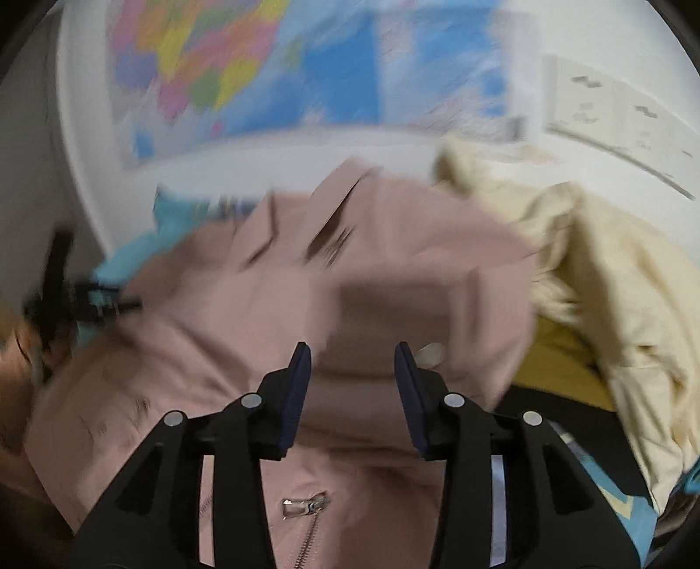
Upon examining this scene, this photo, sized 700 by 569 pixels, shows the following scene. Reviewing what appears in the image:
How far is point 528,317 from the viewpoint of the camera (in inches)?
6.32

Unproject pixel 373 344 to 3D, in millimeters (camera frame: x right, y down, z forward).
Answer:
(16, 44, 192)

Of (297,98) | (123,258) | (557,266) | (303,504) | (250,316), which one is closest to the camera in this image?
(303,504)

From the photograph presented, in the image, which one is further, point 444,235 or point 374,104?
point 374,104

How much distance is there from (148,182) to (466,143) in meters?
0.83

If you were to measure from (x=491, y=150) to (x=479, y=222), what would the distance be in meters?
0.13

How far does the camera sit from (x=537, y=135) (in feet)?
0.72

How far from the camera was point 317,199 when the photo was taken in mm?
308

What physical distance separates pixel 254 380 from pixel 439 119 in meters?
0.34

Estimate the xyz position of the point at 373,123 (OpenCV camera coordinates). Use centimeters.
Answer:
(2.8, -20.9, 30.4)

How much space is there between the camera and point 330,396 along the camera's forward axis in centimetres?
18.2

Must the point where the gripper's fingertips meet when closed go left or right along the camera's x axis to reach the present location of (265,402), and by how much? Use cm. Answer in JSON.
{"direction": "left", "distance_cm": 2.8}

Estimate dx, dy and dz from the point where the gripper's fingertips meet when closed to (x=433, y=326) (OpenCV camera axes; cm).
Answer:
(5.6, -0.7, 5.1)

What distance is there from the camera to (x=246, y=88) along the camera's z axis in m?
0.32

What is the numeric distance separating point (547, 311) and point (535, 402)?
0.07m

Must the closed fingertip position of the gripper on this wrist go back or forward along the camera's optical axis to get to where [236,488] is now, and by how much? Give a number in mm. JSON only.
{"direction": "back", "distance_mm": 86}

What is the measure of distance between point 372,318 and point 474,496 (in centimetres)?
16.1

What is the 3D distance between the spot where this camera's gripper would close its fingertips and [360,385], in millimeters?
64

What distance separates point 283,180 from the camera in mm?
418

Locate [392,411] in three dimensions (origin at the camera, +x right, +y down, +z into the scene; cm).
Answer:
(2.8, 8.6, 16.5)

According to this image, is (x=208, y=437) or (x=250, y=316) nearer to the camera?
(x=208, y=437)

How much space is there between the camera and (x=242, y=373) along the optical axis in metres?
0.21

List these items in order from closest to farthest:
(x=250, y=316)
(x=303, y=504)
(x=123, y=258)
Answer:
1. (x=303, y=504)
2. (x=250, y=316)
3. (x=123, y=258)

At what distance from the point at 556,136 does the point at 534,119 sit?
0.109 ft

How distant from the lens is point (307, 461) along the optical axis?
16.4 centimetres

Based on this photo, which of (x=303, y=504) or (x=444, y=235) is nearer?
(x=303, y=504)

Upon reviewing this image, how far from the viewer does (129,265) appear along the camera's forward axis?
0.42 metres
